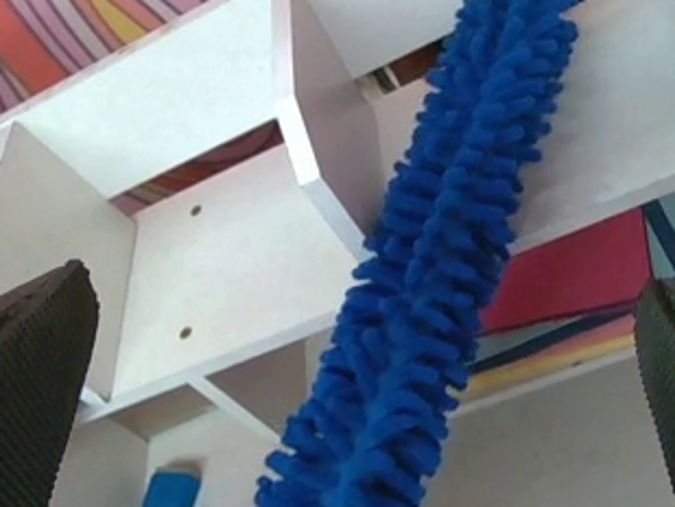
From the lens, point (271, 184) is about 0.538 m away.
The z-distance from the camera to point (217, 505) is 0.745 m.
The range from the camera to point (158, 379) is 0.492 m.
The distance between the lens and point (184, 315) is 0.509 m.
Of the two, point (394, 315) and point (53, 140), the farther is point (53, 140).
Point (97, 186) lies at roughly 0.564 m from the camera.
